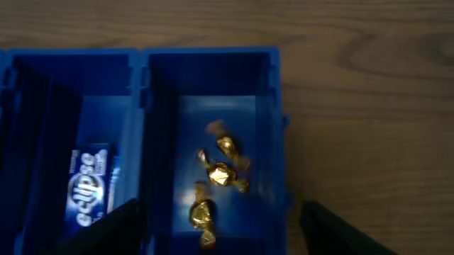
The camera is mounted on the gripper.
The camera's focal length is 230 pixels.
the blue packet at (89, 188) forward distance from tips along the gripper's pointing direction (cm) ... 8.4
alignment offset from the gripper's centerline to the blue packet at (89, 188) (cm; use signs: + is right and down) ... -12.5, 7.2
